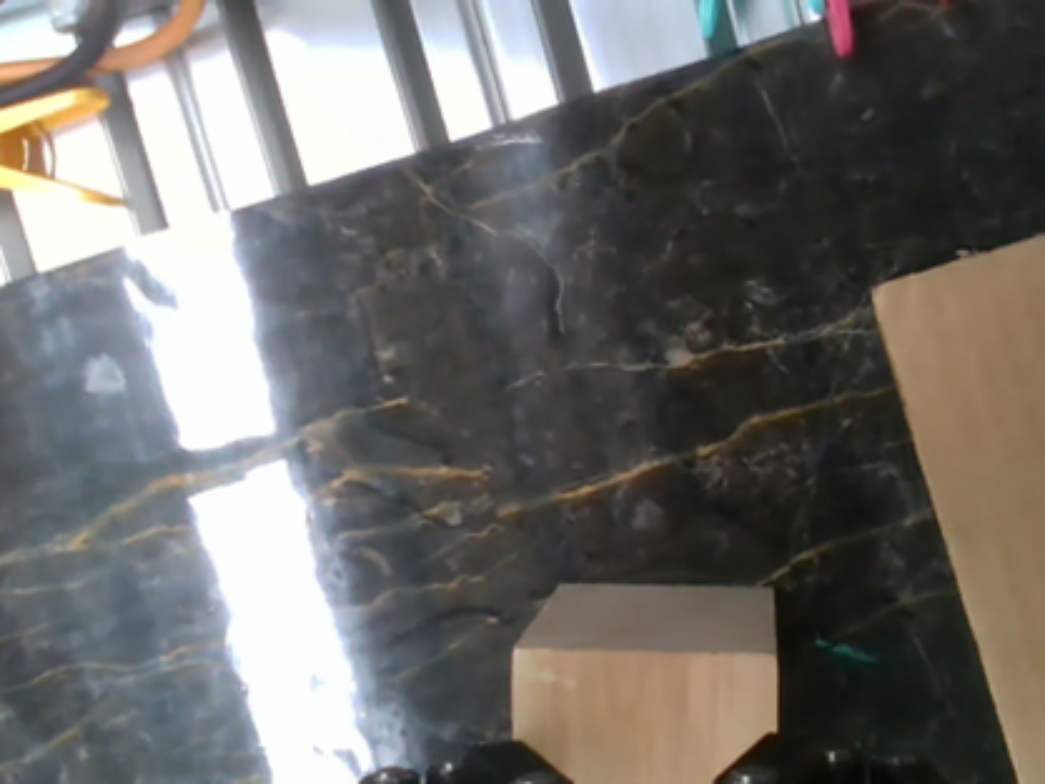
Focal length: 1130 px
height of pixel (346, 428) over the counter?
0.000 meters
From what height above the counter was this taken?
0.297 meters
